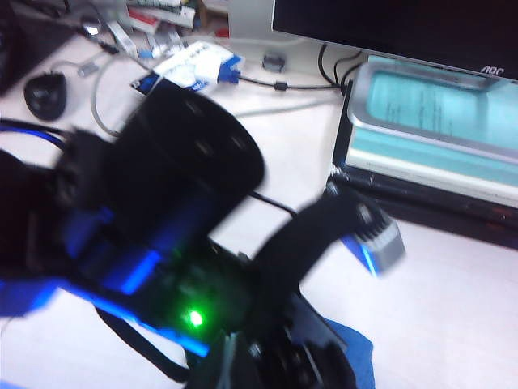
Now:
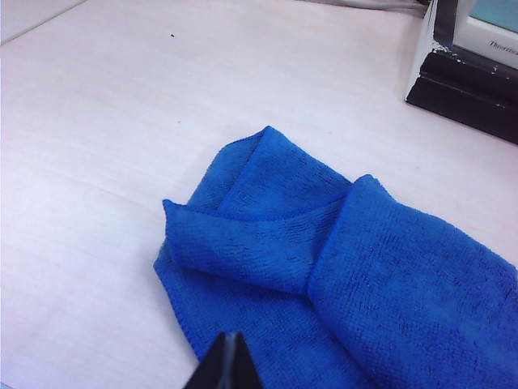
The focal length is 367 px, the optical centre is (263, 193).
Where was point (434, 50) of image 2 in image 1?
[332, 173]
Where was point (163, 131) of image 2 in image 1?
hidden
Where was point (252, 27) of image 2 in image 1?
hidden
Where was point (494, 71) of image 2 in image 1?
[370, 181]
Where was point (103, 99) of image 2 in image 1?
hidden
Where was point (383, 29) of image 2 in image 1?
[311, 128]
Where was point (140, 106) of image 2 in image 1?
hidden
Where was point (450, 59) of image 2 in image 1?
[342, 178]
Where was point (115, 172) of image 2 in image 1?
hidden
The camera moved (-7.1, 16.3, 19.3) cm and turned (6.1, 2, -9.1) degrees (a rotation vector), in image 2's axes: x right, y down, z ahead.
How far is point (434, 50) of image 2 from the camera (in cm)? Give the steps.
Match in image 1: (332, 173)
Lens distortion: small
Corrected for the turn = (332, 173) rotated by (-6.1, -2, 9.1) degrees = (318, 222)
Disparity in y = 222 - 50 = 172 px
Pixels from centre = 222 - 193 = 29 px
Depth = (focal length × move down - pixels from centre × move ahead) / disparity = (367 × 16.3 - 29 × 19.3) / 172 = (5982.1 - 559.7) / 172 = 5422.4 / 172 = 31.5 cm
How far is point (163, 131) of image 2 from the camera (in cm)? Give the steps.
Match in image 1: hidden, so can't triangulate
Depth ≈ 26.3 cm
